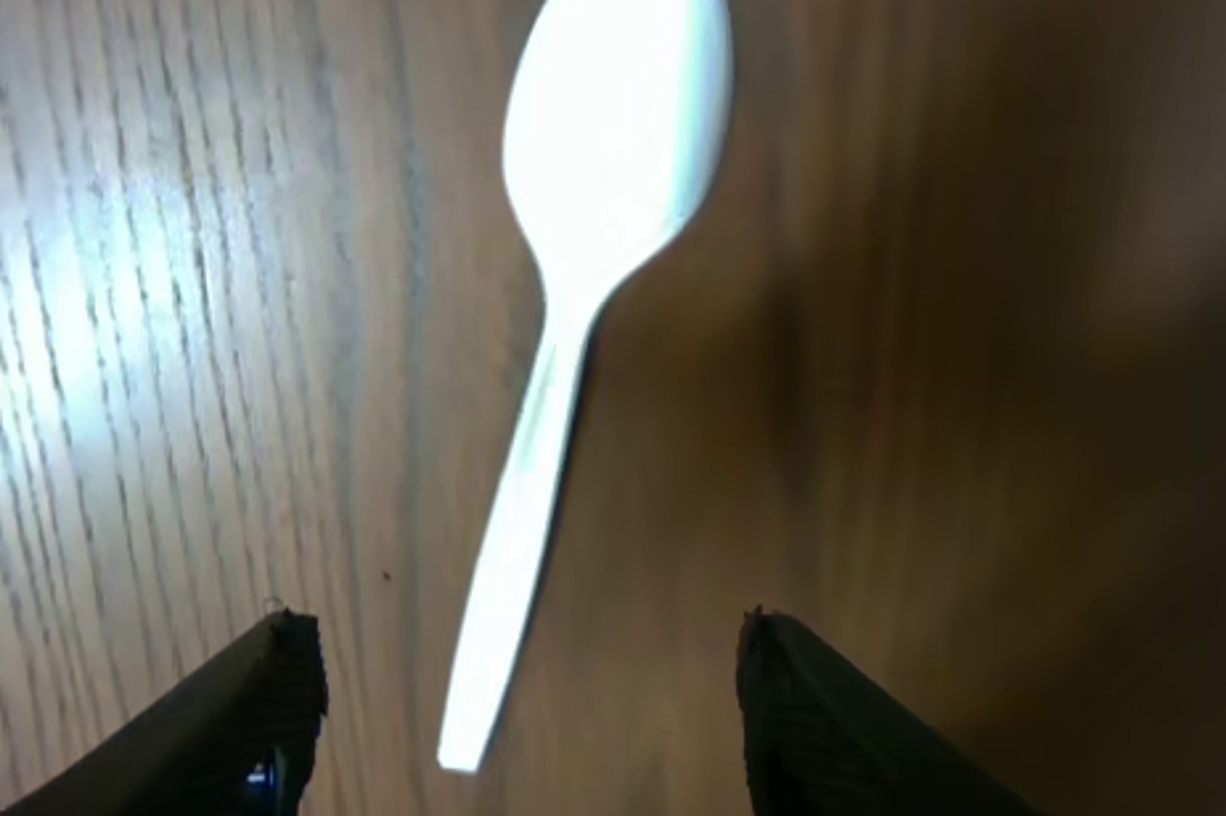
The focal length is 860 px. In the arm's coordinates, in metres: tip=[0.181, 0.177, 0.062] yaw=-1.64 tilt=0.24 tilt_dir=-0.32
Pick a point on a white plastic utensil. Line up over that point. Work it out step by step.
White plastic utensil: pixel (623, 80)
Where the gripper would land: (492, 446)
Offset right in the picture ≈ 0.023 m
Offset up in the picture ≈ 0.069 m
Picture right, in the arm's axes = (cos(yaw), sin(yaw)) = (cos(-1.64), sin(-1.64)) = (-0.069, -0.998)
Picture up, in the arm's axes = (-sin(yaw), cos(yaw)) = (0.998, -0.069)
Move = offset right * picture right + offset up * picture up = 0.023 * (-0.069, -0.998) + 0.069 * (0.998, -0.069) = (0.067, -0.028) m
New position = tip + move = (0.181, 0.177) + (0.067, -0.028) = (0.248, 0.149) m
Length of the move = sqrt(0.067^2 + (-0.028)^2) = 0.073 m
Lined up already (within 0.02 m)? 0.073 >= 0.02, so no
